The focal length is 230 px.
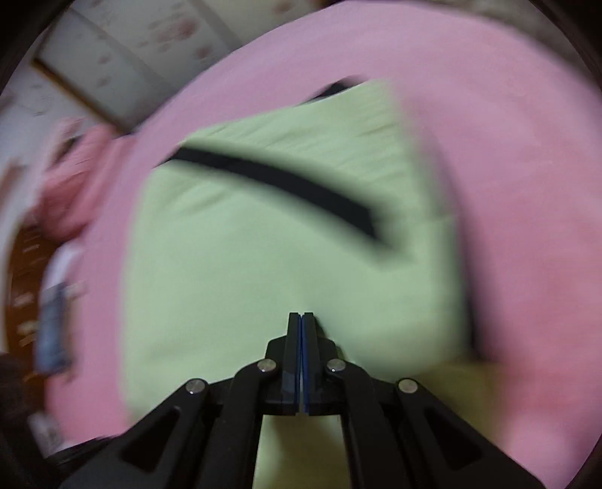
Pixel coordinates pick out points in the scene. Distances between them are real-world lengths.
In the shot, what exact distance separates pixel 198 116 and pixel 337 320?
1.926 ft

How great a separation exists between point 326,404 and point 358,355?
38mm

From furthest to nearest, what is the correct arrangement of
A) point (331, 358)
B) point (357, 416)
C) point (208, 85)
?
1. point (208, 85)
2. point (331, 358)
3. point (357, 416)

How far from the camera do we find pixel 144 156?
61.8 cm

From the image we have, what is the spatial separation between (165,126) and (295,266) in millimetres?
882

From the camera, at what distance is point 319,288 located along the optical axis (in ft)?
0.356

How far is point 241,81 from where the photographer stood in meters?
0.428

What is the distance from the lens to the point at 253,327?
0.116 meters

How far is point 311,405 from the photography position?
58mm

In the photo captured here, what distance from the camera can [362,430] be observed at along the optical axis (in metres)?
0.042

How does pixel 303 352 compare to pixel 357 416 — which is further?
pixel 303 352

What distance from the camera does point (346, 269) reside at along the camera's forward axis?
4.19 inches

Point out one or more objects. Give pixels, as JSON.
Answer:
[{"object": "rolled pink quilt", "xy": [72, 180]}, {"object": "green garment", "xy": [244, 263]}, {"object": "pink cover", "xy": [526, 187]}]

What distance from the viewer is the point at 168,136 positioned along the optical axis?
1.751 ft

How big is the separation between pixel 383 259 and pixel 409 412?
0.069m

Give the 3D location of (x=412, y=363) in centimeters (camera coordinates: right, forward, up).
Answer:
(5.1, 8.2, -4.6)

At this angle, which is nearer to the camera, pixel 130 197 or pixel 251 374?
pixel 251 374

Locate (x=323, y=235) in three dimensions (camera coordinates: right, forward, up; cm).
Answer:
(1.4, 11.6, 1.1)
